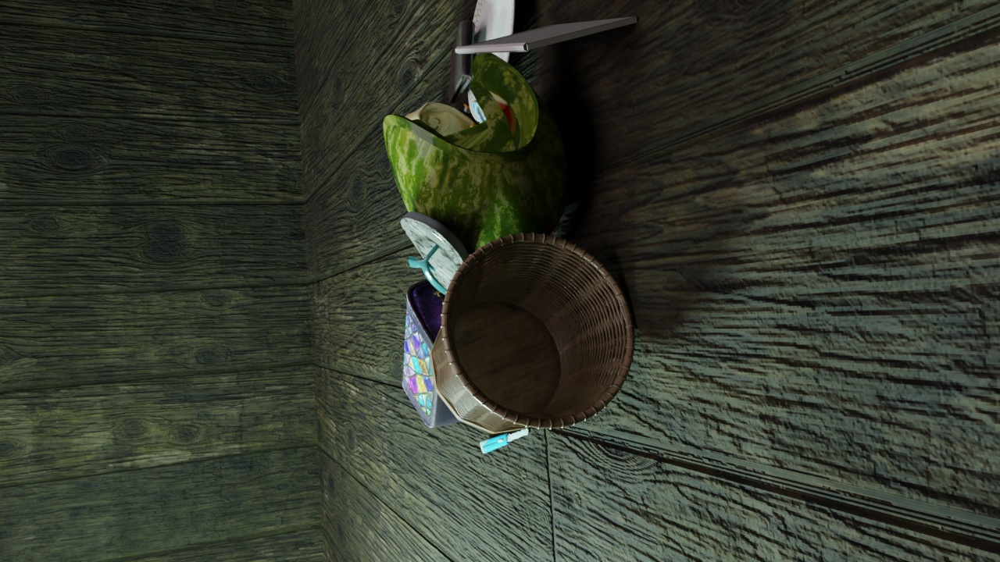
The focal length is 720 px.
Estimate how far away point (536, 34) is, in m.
0.866
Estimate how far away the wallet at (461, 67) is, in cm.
120.9
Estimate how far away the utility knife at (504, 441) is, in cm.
118.0
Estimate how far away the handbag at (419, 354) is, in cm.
124.5
